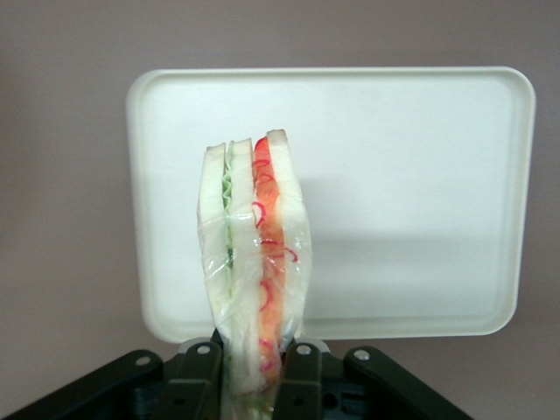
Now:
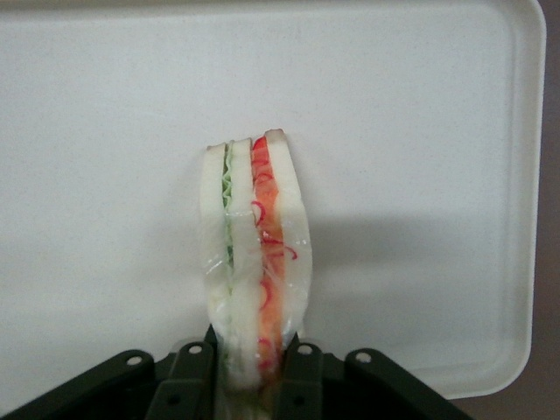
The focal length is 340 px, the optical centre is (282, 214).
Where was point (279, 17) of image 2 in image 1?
[366, 85]
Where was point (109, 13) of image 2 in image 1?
[264, 80]
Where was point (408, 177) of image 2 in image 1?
[440, 187]
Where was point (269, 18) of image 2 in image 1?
[360, 85]
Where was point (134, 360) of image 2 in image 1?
on the gripper
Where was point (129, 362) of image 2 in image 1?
on the gripper
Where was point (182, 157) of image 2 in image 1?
[299, 168]
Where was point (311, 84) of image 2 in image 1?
[382, 126]
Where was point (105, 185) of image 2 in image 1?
hidden
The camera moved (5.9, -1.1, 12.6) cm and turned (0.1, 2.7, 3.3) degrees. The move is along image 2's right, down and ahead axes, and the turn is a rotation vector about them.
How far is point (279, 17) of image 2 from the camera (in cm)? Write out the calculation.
In image 1: (366, 85)
Lens distortion: small
Corrected for the turn = (366, 85) rotated by (-0.1, -2.7, -3.3) degrees = (342, 83)
Shift in y = 83 − 17 = 66 px
Pixels from centre = 83 − 214 = -131 px
Depth = (focal length × move down − pixels from centre × move ahead) ÷ shift = (340 × (-1.1) − (-131) × 12.6) ÷ 66 = (-374 − (-1650.6)) ÷ 66 = 1276.6 ÷ 66 = 19.3 cm
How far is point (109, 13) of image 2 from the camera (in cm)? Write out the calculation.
In image 1: (264, 80)
Lens distortion: small
Corrected for the turn = (264, 80) rotated by (-0.1, -2.7, -3.3) degrees = (240, 82)
Shift in x = 240 − 109 = 131 px
Pixels from centre = 240 − 282 = -42 px
Depth = (focal length × move right − pixels from centre × move ahead) ÷ shift = (340 × 5.9 − (-42) × 12.6) ÷ 131 = (2006 − (-529.2)) ÷ 131 = 2535.2 ÷ 131 = 19.4 cm
